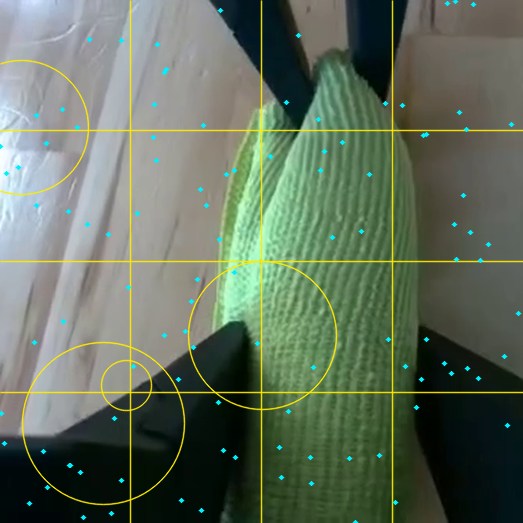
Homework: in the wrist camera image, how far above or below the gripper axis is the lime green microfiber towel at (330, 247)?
up 1.1 inches
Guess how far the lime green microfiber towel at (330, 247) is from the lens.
approximately 3.5 inches
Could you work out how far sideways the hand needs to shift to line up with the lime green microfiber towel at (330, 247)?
left 0.1 inches
